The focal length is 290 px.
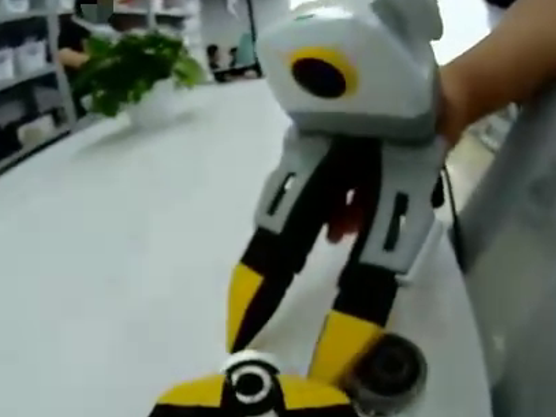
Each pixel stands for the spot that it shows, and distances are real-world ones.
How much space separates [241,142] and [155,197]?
0.206 m

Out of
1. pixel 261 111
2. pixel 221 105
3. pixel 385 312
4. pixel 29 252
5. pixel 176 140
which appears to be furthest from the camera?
pixel 221 105

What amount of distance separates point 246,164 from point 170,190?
0.363 feet

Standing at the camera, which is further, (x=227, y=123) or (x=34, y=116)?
(x=34, y=116)

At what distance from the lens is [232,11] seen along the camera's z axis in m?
1.654

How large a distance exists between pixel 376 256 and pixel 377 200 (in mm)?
25

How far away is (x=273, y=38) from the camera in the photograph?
0.099 meters

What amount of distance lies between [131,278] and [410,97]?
0.224 metres

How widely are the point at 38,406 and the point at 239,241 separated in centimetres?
20.5

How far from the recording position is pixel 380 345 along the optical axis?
0.419 feet

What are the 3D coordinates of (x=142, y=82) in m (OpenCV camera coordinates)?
(-0.318, -0.318, 0.609)

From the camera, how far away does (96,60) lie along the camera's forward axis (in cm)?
56.2

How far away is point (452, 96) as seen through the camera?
14.4cm

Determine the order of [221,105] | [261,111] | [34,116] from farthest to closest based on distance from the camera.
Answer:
1. [34,116]
2. [221,105]
3. [261,111]

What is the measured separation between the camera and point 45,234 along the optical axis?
0.283m

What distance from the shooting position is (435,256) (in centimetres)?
21.0

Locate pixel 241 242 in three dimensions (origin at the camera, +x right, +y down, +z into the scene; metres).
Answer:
(-0.031, 0.029, 0.242)

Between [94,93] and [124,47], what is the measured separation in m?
0.150

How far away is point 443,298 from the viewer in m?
0.172

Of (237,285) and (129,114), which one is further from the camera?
(129,114)

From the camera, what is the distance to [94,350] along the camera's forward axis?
0.146 m

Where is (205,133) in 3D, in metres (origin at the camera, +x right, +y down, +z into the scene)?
(-0.148, -0.160, 0.581)

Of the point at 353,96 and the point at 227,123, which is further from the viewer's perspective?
the point at 227,123
